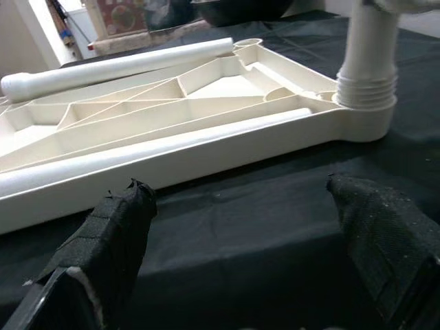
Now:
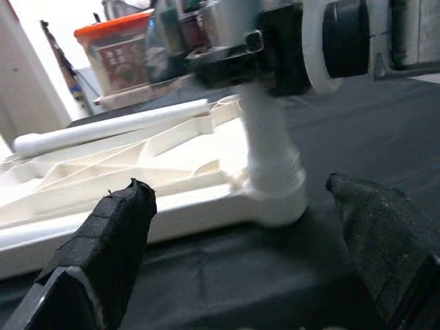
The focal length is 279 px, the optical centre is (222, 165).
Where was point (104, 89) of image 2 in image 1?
[98, 32]
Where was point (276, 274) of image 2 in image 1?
[292, 222]
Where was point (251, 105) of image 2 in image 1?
moved
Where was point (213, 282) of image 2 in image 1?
[225, 228]
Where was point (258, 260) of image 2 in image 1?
[272, 208]
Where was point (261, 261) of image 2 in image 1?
[276, 209]
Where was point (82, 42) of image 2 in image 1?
out of view
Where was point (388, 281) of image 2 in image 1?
on the gripper
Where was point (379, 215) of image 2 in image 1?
on the gripper
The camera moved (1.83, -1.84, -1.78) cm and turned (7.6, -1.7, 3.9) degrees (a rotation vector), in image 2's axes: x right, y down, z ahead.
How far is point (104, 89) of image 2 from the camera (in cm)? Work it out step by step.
Same point in image 1: (98, 32)
Lens distortion: small
With the camera's turn undone = (98, 32) rotated by (-7.6, 1.7, -3.9) degrees = (107, 84)
Disparity in y = 84 - 89 = -5 px, too small to triangulate
Depth ≈ 117.4 cm
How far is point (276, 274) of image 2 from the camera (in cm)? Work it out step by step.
Same point in image 1: (292, 222)
Lens distortion: small
With the camera's turn undone = (292, 222) rotated by (-7.6, 1.7, -3.9) degrees = (309, 257)
Disparity in x = 309 - 276 = 33 px
Pixels from centre = 309 - 222 = 87 px
Depth = (focal length * move right - pixels from centre * move ahead) / disparity = (279 * 1.83 - 87 * (-1.78)) / 33 = (510.57 - (-154.86)) / 33 = 665.43 / 33 = 20.2 cm
